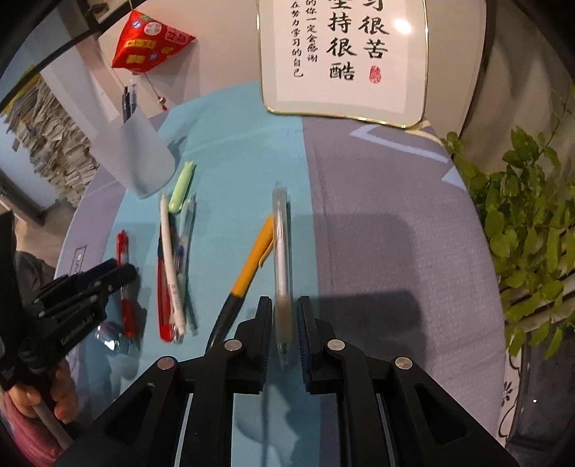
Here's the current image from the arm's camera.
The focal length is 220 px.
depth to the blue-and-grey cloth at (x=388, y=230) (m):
0.152
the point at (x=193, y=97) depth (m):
0.508
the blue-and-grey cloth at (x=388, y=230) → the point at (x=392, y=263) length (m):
0.026
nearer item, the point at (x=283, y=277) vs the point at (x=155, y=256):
point at (x=283, y=277)
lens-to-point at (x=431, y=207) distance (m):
0.152
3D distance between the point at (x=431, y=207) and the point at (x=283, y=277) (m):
0.132
